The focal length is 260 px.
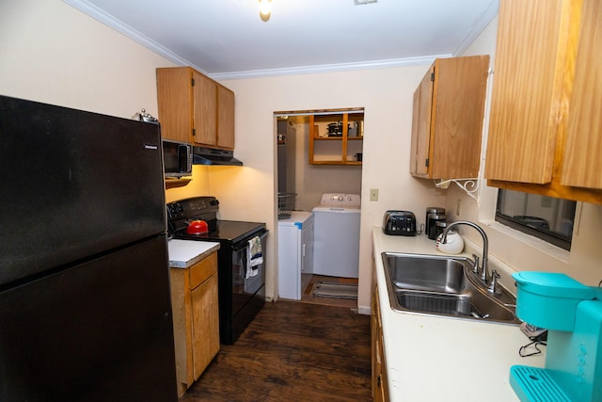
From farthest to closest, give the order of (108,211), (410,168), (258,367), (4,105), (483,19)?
1. (410,168)
2. (258,367)
3. (483,19)
4. (108,211)
5. (4,105)

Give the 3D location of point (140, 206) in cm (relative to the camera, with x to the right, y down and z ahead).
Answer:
(-69, 2, 111)

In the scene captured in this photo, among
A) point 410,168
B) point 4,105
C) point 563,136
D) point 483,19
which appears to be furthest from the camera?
point 410,168

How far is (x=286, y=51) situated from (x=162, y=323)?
83.2 inches

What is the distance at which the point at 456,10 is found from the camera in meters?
1.57

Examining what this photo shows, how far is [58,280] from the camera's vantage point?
2.69ft

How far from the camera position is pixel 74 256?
2.81 feet

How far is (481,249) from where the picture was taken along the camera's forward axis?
159cm

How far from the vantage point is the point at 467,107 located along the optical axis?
159 cm

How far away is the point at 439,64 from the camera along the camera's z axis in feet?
5.17

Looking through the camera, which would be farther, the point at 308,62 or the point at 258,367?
the point at 308,62

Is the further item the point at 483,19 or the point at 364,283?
the point at 364,283

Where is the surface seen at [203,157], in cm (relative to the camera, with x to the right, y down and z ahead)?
(-82, -36, 214)

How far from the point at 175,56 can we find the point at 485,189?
2.64m

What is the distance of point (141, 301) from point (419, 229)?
2248 mm

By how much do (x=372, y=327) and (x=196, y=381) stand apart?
1284 millimetres

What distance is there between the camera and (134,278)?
1093 mm

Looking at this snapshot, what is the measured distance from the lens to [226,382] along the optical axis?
5.78 ft

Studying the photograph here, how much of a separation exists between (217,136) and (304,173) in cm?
208

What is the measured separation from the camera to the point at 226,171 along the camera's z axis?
9.11 ft

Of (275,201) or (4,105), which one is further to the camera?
(275,201)

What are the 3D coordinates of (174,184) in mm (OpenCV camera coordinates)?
(-1026, -137, 2074)

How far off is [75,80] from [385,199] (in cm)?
245
